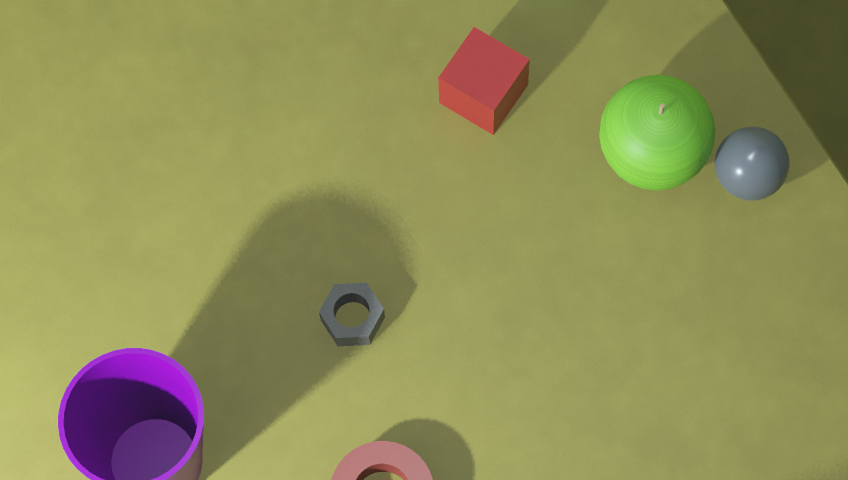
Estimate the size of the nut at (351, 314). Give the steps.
Actual span ≈ 3.7 cm
Edges: (319, 314), (384, 314)
Apparent span = 384 − 319 = 65 px
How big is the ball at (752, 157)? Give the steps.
Actual span ≈ 4.2 cm
Edges: (752, 126), (752, 200)
Apparent span = 200 − 126 = 74 px
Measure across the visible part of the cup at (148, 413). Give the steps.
Actual span ≈ 7.6 cm
Edges: (58, 413), (203, 413)
Apparent span = 203 − 58 = 145 px
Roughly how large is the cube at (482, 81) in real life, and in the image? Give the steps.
Actual span ≈ 5.0 cm
Edges: (462, 115), (504, 45)
Apparent span = √((504 − 462)² + (115 − 45)²) = 82 px
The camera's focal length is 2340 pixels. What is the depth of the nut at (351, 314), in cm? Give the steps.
Distance = focal length × actual span / apparent span = 2340 × 3.7 / 65 = 133.2 cm
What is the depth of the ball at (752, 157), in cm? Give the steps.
Distance = focal length × actual span / apparent span = 2340 × 4.2 / 74 = 132.8 cm
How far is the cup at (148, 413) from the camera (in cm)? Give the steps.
Distance = focal length × actual span / apparent span = 2340 × 7.6 / 145 = 122.6 cm
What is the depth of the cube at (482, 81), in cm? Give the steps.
Distance = focal length × actual span / apparent span = 2340 × 5.0 / 82 = 142.7 cm
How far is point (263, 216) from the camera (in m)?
1.365
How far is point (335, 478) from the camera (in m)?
1.293
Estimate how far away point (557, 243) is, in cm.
135.6
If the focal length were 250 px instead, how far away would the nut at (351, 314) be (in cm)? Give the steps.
Distance = focal length × actual span / apparent span = 250 × 3.7 / 65 = 14.2 cm
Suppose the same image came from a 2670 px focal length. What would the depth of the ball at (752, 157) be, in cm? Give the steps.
Distance = focal length × actual span / apparent span = 2670 × 4.2 / 74 = 151.5 cm
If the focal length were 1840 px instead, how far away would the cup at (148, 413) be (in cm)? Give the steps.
Distance = focal length × actual span / apparent span = 1840 × 7.6 / 145 = 96.4 cm
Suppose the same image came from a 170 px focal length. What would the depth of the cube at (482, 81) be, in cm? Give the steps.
Distance = focal length × actual span / apparent span = 170 × 5.0 / 82 = 10.4 cm
